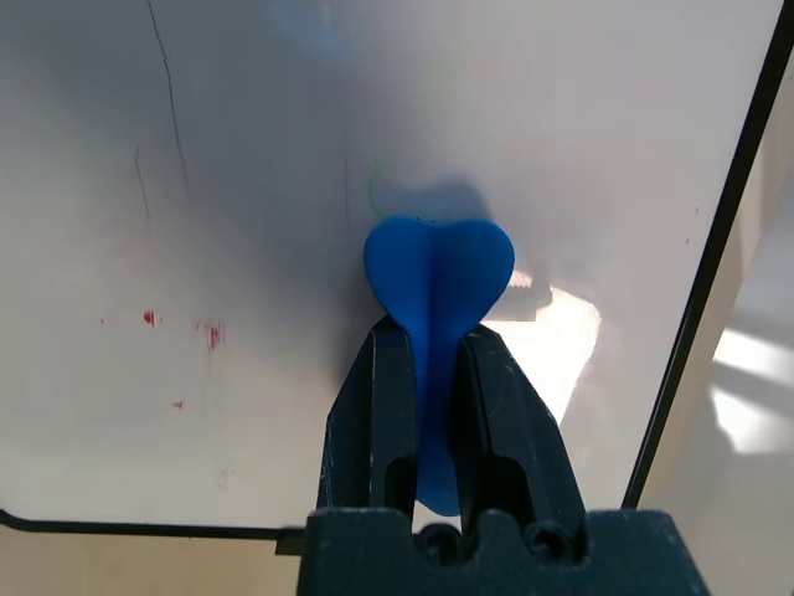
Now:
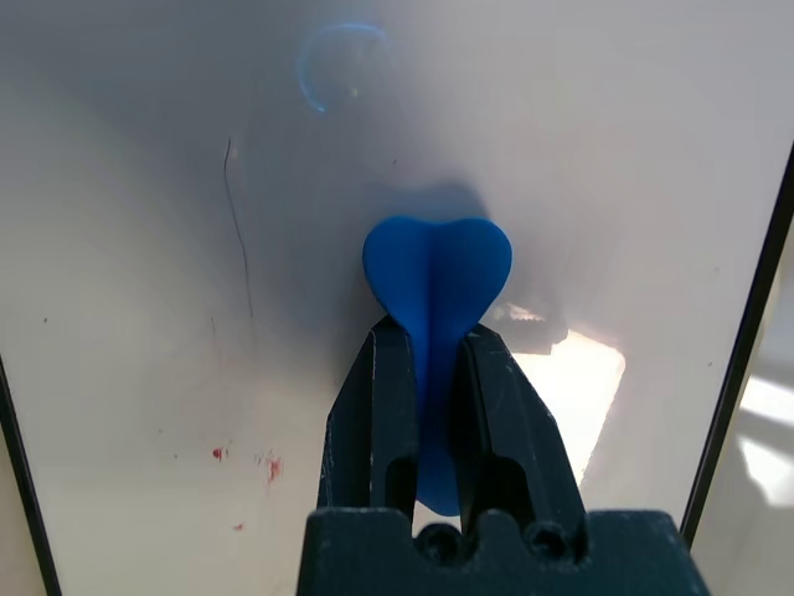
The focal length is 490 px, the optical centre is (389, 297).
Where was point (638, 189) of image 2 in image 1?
out of view
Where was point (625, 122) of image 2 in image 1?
out of view
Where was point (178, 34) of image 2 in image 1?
out of view
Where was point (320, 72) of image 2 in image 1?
out of view
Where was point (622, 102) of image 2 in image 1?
out of view
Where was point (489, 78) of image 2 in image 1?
out of view
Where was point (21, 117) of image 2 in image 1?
out of view
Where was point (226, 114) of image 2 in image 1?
out of view
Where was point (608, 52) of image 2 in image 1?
out of view
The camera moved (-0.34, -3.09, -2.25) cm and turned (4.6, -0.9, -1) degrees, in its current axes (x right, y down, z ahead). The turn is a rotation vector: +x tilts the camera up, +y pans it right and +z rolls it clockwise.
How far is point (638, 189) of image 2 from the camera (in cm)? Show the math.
Same point in image 1: out of view, so can't triangulate
Depth ~ 12.6 cm
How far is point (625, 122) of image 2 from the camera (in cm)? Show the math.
Same point in image 1: out of view, so can't triangulate
Depth ~ 12.1 cm
